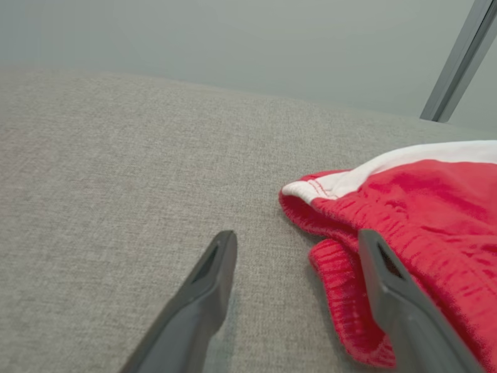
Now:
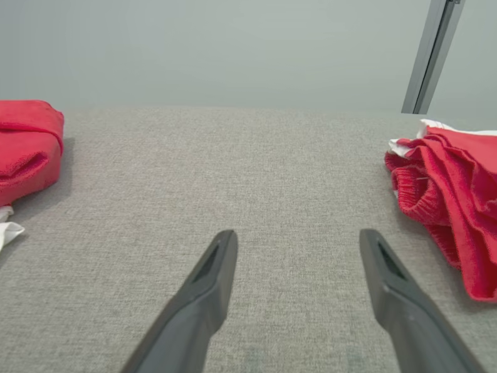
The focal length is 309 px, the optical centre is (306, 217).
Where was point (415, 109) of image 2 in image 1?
[435, 115]
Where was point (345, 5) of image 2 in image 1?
out of view
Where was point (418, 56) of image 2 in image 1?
[453, 52]
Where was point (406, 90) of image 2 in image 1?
[430, 92]
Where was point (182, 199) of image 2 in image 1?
[116, 262]
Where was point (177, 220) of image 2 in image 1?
[99, 315]
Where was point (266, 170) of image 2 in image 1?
[264, 213]
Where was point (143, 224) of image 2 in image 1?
[35, 318]
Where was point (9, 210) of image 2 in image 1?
out of view
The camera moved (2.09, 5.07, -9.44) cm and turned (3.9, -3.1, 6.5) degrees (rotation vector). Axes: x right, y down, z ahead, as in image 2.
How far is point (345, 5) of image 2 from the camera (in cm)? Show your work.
Match in image 1: out of view, so can't triangulate
Estimated depth ~ 55.5 cm
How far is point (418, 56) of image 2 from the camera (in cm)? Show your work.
Match in image 1: (453, 52)
Lens distortion: small
With the camera's turn undone = (453, 52) rotated by (-3.9, 3.1, -6.5) degrees = (450, 58)
Disparity in x = 450 - 418 = 32 px
Pixels from centre = 450 - 306 = 144 px
Depth = (focal length * move right - pixels from centre * move ahead) / disparity = (309 * 2.09 - 144 * (-9.44)) / 32 = (645.81 - (-1359.36)) / 32 = 2005.17 / 32 = 62.7 cm
